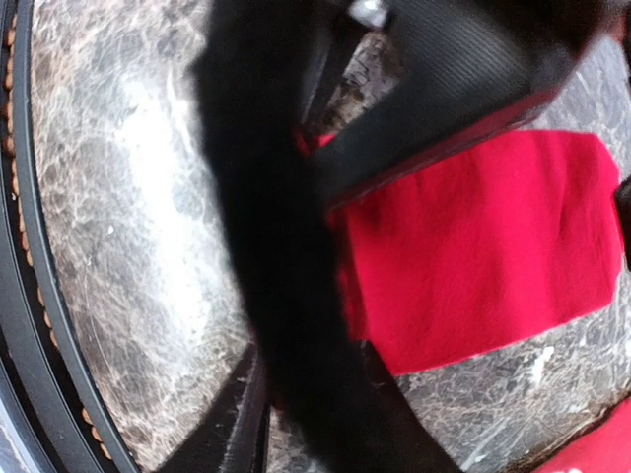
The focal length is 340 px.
Camera-to-point (508, 399) range? 11.2 cm
How far does point (109, 29) lie from the point of view of this shot? 9.8 cm
Tell me if point (357, 201) is nearer to the camera than 30 cm. yes
